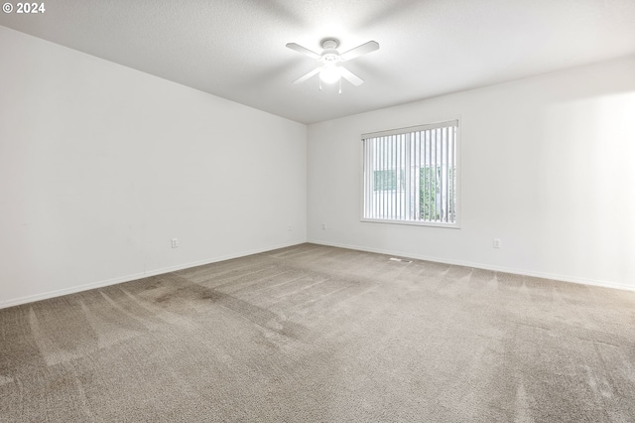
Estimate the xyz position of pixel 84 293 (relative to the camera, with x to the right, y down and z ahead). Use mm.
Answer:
(-2628, 925, 2996)

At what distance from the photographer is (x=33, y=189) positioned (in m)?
2.75

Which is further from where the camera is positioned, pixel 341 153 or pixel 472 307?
pixel 341 153

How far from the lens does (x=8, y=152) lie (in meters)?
2.61

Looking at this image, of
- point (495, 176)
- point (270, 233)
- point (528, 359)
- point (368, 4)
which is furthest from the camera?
point (270, 233)

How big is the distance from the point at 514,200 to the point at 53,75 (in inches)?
229

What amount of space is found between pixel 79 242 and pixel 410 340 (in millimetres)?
3639

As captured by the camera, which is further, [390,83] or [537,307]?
[390,83]

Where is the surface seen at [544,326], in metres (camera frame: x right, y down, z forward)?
(1.91, 0.97, 2.24)

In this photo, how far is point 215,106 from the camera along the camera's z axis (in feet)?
14.3

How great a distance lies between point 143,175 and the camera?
356 cm

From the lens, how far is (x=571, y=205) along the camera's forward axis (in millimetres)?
3363

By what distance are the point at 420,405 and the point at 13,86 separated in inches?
173

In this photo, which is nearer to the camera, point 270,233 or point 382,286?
point 382,286

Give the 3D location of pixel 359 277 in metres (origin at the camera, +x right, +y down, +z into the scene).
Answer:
(0.57, 0.89, 3.57)

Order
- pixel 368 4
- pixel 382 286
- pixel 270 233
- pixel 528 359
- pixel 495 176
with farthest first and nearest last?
pixel 270 233 → pixel 495 176 → pixel 382 286 → pixel 368 4 → pixel 528 359

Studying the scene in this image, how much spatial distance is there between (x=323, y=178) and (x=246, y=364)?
4.53 metres

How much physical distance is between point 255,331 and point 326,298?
93 cm

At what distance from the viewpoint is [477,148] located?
13.1ft

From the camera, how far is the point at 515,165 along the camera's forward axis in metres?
3.70

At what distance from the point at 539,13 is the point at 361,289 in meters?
3.10

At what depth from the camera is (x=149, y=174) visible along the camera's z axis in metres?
3.62

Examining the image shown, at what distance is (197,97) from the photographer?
13.5 feet
